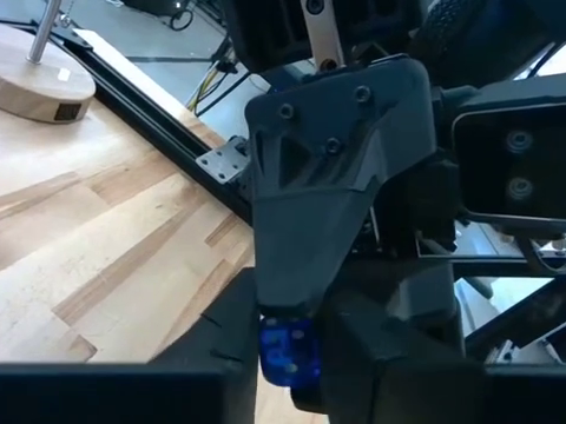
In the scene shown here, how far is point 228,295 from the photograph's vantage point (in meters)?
0.08

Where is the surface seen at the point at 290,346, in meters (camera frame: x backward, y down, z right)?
(-0.088, 0.031, 0.002)

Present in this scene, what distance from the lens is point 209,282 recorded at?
37.8 cm

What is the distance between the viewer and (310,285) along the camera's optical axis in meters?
0.08

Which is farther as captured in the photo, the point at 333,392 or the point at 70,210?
the point at 70,210

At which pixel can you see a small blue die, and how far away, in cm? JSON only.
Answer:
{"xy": [287, 351], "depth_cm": 8.8}

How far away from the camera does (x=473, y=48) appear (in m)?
0.18

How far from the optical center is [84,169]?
380mm

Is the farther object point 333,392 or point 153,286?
point 153,286

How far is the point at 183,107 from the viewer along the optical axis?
635 millimetres

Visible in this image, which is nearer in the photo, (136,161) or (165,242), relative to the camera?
(165,242)

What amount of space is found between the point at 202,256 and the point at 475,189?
300 millimetres

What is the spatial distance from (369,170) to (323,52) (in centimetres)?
4.9

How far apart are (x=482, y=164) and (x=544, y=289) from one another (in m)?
0.40

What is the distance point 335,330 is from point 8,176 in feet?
1.12

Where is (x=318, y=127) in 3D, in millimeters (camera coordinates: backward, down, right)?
(-123, -27, 11)

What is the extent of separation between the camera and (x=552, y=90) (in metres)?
0.14

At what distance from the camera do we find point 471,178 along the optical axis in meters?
0.15
